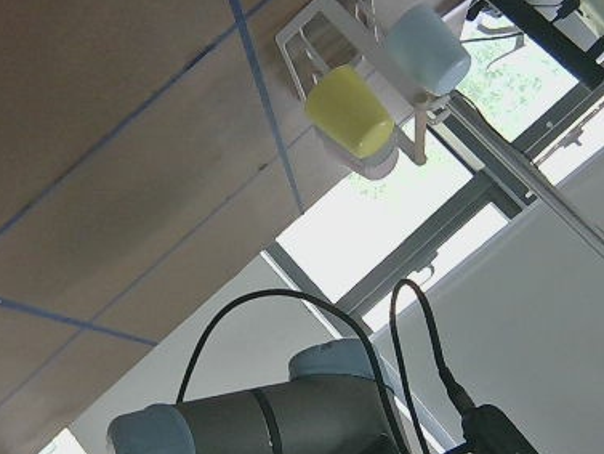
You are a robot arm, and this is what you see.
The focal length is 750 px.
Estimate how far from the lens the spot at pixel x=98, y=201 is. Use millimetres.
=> Roughly 832 millimetres.
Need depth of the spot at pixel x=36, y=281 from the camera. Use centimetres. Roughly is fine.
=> Roughly 87 centimetres.
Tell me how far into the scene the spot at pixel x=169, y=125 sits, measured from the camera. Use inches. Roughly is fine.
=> Roughly 32 inches.
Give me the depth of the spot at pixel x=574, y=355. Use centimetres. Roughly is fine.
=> Roughly 260 centimetres.
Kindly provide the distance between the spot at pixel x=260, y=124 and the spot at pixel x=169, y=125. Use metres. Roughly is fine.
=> Roughly 0.21 metres.
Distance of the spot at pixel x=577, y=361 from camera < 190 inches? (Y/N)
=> Y.
